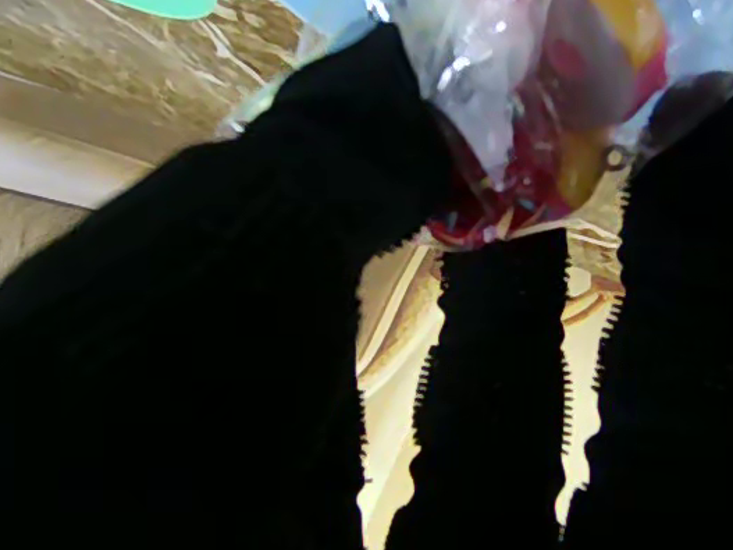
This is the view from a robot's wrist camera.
The picture puts the spot at [379, 184] at a depth of 8 centimeters.
Relative to the camera, the spot at [575, 137] sits at a depth of 10 centimeters.
The depth of the spot at [141, 258] is 7 centimeters.
The camera sees the spot at [253, 201] at a depth of 7 centimeters.
From where the picture was taken, the spot at [639, 210] is about 11 centimeters away.
The distance from the camera to the spot at [35, 295] is 7 centimeters.
The spot at [326, 102] sits 9 centimeters from the camera.
